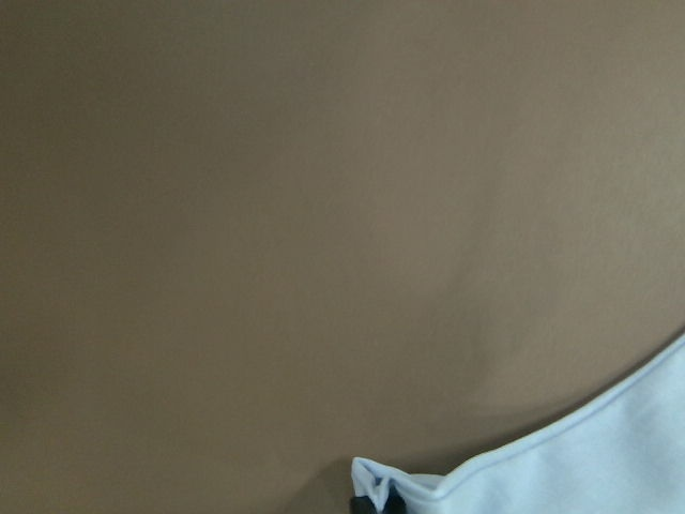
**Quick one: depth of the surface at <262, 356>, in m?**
Maybe 0.165 m.

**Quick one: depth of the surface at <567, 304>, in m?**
Maybe 0.169 m.

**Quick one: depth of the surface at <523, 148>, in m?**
Maybe 0.172 m.

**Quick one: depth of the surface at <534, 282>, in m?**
Maybe 0.169 m.

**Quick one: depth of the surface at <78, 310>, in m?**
Maybe 0.165 m.

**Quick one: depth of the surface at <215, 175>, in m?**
Maybe 0.169 m.

